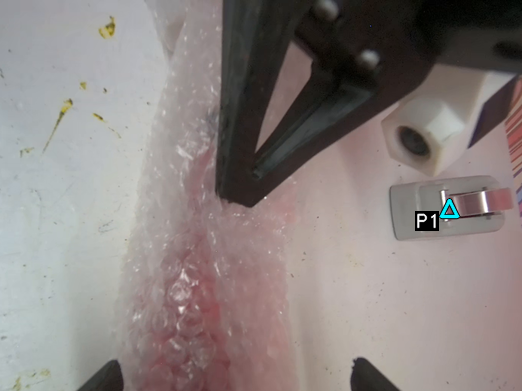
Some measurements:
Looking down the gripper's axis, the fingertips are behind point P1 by 15.8 centimetres.
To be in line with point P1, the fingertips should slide 18.9 centimetres right.
